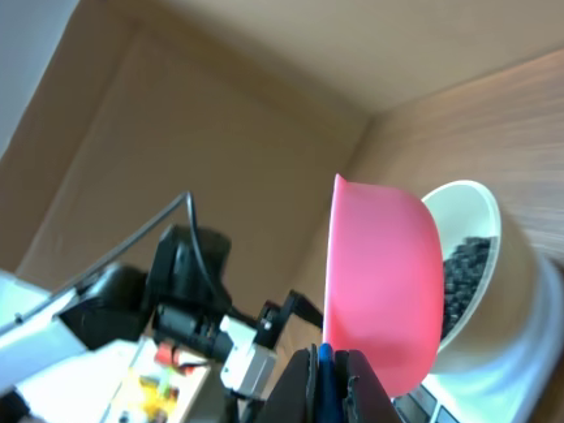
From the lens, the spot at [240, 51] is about 1057 mm away.
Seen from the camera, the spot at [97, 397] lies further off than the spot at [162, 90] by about 1331 mm.
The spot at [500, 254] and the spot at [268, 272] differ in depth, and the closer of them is the spot at [500, 254].
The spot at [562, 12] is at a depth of 421 mm.
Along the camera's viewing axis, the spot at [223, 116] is 1070 mm out.
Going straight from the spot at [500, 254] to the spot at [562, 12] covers 329 mm.
